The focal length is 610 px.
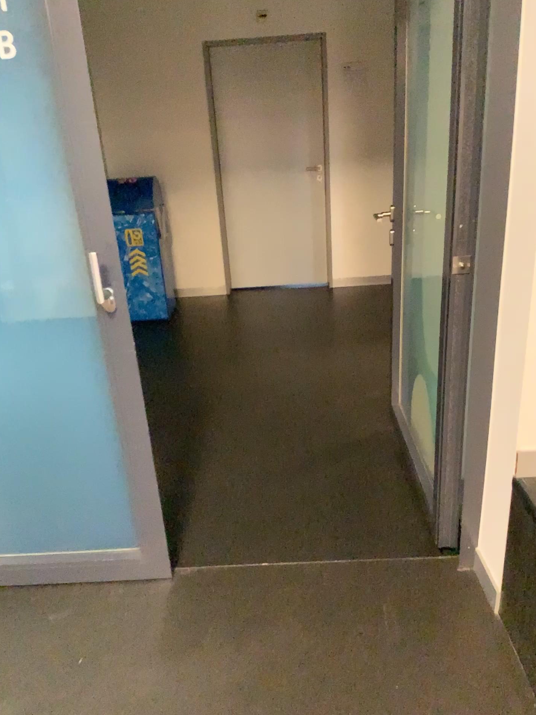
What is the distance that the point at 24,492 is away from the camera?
2.01 meters

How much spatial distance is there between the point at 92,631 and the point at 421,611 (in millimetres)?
1006

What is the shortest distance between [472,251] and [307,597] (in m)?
1.17

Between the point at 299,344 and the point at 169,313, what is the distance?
129cm

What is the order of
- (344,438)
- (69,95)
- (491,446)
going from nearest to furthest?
1. (69,95)
2. (491,446)
3. (344,438)

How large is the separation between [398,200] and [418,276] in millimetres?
340

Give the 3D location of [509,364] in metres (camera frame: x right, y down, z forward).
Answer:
(0.67, 0.02, 1.68)

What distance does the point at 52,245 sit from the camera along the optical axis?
1.66 metres

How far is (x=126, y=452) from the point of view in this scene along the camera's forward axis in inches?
73.8

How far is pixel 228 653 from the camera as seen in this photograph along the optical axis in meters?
1.75

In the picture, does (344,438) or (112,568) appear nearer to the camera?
(112,568)

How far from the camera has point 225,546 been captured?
2.20 m

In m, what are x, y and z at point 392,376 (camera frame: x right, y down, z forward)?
(0.60, 0.09, 2.91)

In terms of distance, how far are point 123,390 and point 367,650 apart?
102 cm

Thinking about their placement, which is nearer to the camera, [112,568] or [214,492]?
[112,568]

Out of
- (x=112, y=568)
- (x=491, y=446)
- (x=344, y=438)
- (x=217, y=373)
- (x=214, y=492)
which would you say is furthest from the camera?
(x=217, y=373)

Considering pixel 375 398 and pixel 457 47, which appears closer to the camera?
pixel 457 47

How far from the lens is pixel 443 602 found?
187 centimetres

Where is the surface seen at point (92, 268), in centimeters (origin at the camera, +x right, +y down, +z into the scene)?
(-48, -24, 164)

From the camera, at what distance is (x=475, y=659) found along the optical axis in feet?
5.52

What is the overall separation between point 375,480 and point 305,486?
0.30 m

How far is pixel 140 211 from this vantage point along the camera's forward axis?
181 inches

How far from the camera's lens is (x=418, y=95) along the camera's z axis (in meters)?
2.41
